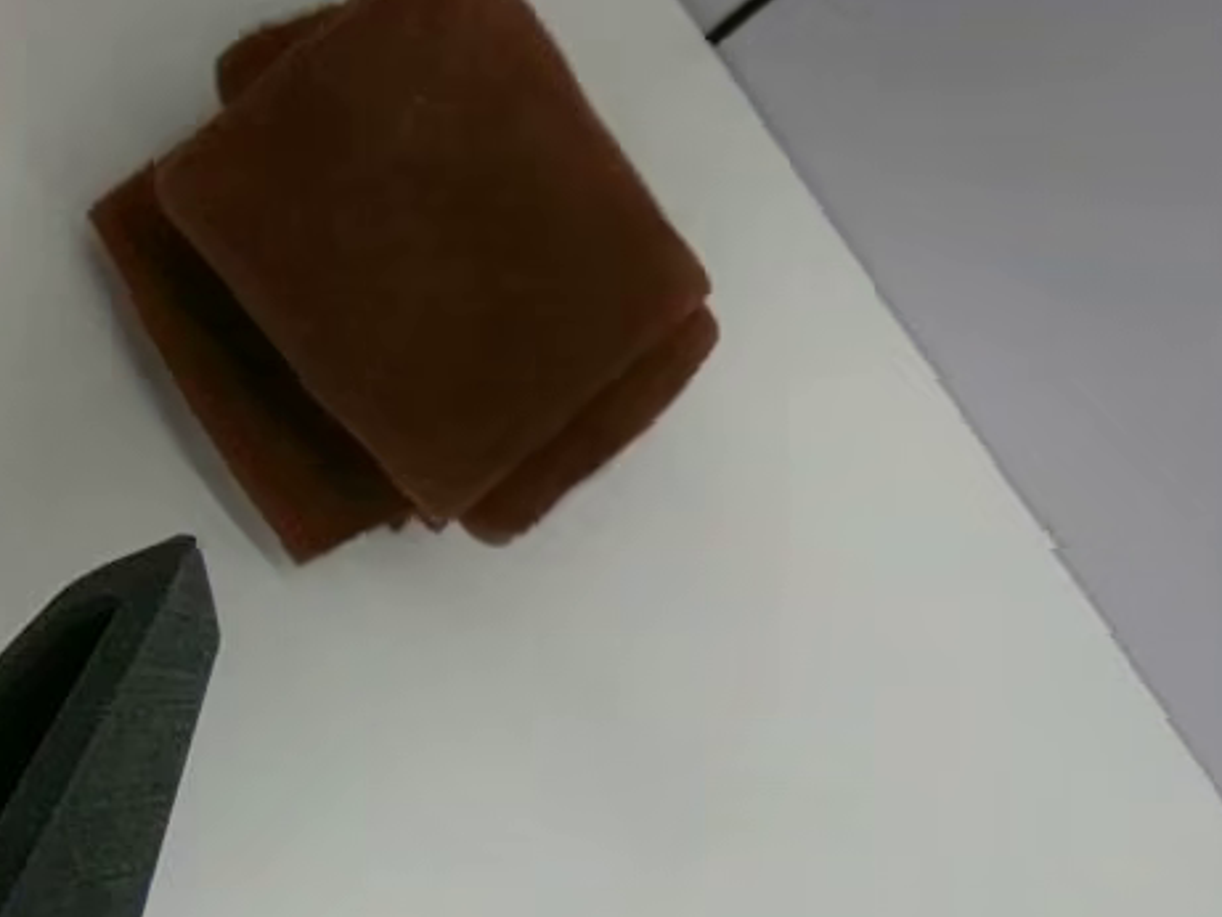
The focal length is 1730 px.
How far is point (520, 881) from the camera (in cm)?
35.0
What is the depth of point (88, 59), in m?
0.318
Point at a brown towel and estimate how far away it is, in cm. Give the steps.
Pixel: (417, 279)
Endpoints: (249, 36), (552, 503)
Apparent size = √((552 − 249)² + (503 − 36)²) = 557 px
Actual size ≈ 9.4 cm
Depth = focal length × actual size ÷ apparent size = 1730 × 9.4 ÷ 557 = 29.2 cm
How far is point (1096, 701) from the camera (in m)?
0.427
